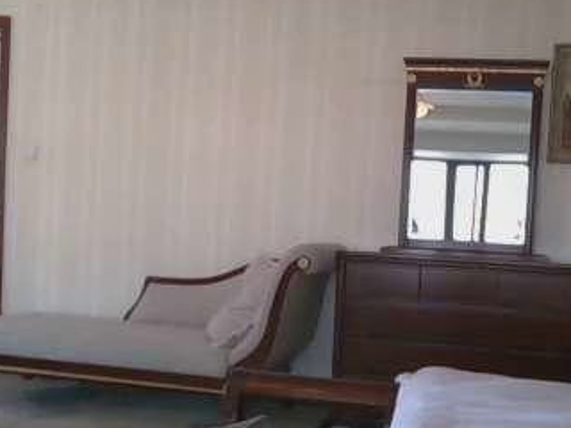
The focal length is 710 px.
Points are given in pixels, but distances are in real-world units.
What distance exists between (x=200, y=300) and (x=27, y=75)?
1.693 meters

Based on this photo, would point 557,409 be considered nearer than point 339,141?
Yes

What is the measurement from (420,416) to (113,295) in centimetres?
306.7

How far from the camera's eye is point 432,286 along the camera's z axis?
318.8 cm

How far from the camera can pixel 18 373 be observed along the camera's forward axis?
416.4cm

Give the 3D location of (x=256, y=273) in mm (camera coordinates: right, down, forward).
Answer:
(-141, 309, 3645)

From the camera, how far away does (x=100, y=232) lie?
13.846ft

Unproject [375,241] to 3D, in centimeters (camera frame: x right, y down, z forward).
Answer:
(48.7, 15.0, 375.7)

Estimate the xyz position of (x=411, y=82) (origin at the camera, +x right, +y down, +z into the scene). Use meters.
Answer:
(0.658, -0.680, 3.664)

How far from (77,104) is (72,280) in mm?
1013

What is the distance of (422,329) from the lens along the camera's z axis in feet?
10.482

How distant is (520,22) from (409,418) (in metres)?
2.776

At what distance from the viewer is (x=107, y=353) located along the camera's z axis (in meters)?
3.361

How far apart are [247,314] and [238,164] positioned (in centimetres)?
96.9

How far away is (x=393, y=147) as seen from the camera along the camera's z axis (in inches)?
147.60

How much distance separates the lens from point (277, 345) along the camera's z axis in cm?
320.3

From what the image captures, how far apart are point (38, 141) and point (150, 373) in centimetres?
175.5

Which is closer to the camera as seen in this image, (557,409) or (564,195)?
(557,409)

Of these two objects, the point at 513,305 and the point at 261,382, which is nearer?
the point at 261,382

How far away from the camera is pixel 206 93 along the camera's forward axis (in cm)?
406.6

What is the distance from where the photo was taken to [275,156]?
3938 mm

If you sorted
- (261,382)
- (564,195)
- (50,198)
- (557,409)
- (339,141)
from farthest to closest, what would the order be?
(50,198)
(339,141)
(564,195)
(261,382)
(557,409)

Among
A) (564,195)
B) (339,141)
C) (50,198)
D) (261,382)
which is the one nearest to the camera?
(261,382)
